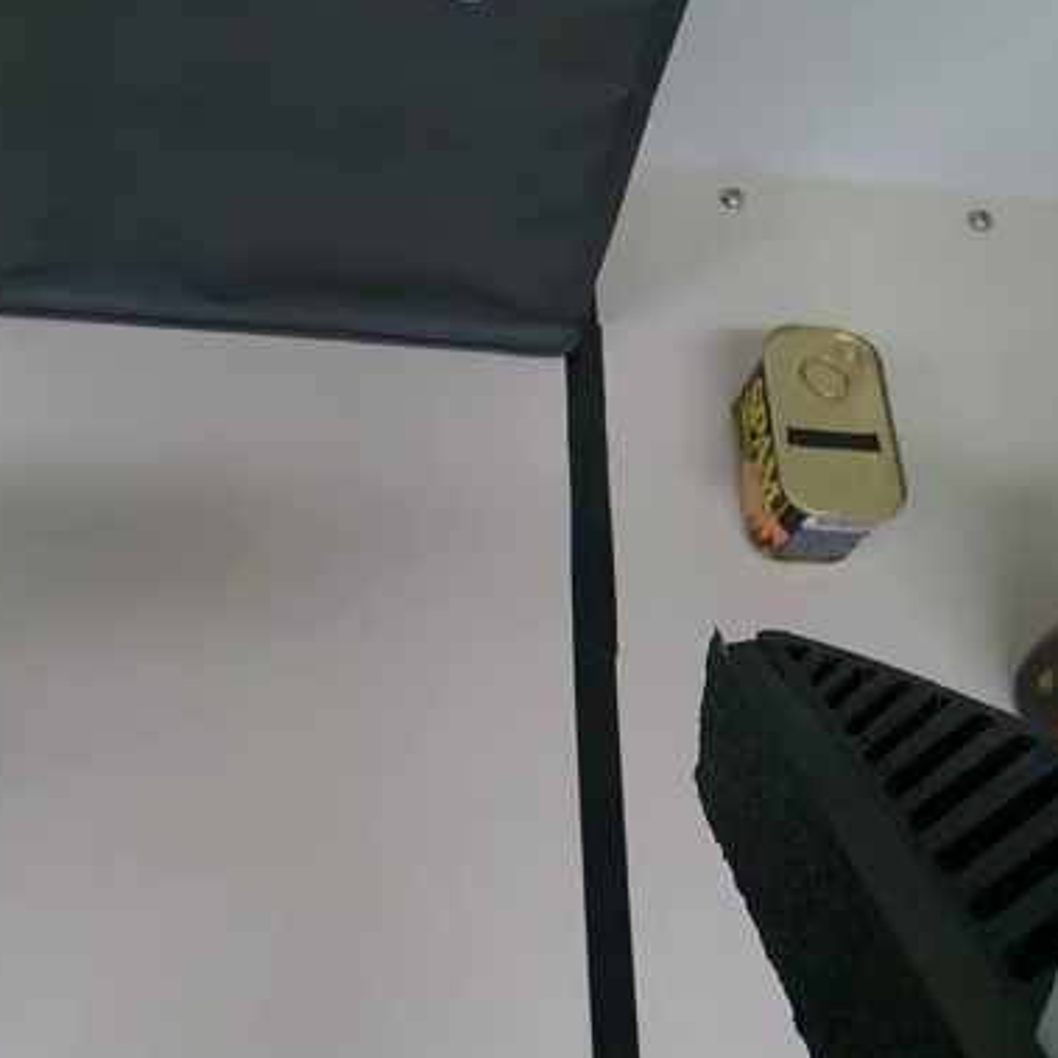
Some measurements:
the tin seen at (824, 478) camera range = 18.3 inches.
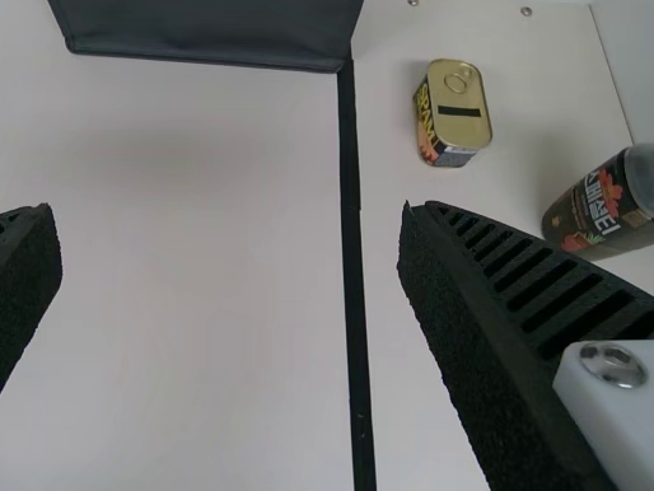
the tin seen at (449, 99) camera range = 18.9 inches.
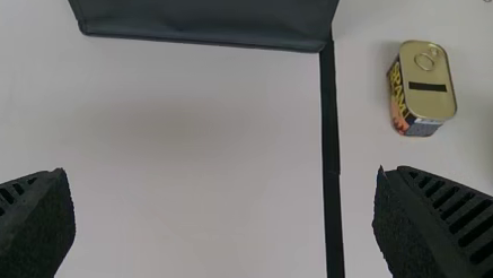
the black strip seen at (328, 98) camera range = 20.2 inches.
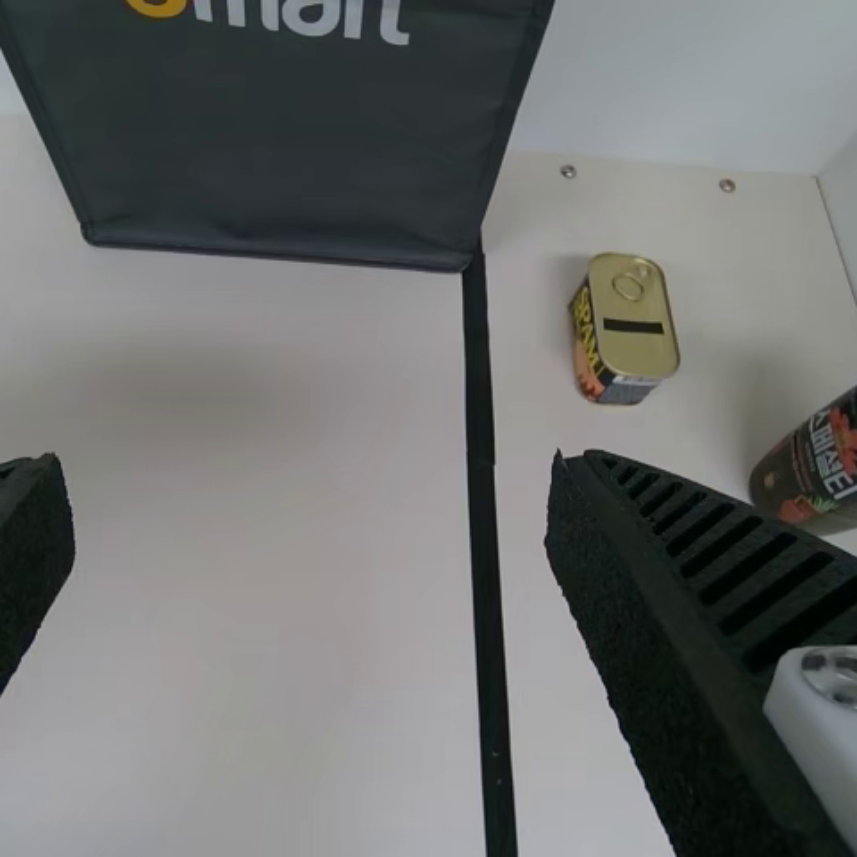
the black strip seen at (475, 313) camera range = 20.7 inches.
